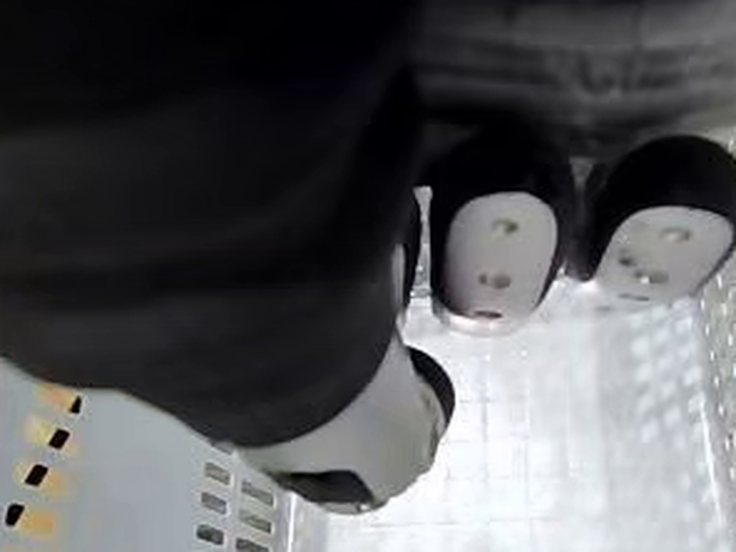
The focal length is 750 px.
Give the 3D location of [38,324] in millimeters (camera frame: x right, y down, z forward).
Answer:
(-30, 4, 67)

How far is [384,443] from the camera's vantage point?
0.097 m

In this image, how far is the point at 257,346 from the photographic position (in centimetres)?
7.0

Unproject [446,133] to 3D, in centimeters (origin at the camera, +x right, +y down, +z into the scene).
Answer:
(0.9, -1.6, 9.0)

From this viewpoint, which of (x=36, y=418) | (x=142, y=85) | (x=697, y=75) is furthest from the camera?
(x=36, y=418)

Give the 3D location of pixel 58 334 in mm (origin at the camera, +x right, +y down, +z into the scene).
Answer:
(-28, 5, 67)

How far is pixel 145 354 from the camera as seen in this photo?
0.226 feet

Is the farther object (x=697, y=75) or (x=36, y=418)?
(x=36, y=418)

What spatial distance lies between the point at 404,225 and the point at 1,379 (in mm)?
188

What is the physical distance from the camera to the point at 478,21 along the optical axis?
0.263ft

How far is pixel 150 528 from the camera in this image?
0.273 metres

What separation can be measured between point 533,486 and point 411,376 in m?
0.288

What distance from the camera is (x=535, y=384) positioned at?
0.389 metres

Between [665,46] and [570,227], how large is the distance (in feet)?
0.073

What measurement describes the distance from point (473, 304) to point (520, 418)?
29.4 centimetres

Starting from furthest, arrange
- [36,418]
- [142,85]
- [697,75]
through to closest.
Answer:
[36,418] → [697,75] → [142,85]

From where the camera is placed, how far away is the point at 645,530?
1.119 ft

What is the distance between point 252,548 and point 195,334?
0.299m

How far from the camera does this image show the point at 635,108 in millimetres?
84

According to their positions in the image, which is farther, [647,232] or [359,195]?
[647,232]

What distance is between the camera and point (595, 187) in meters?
0.096
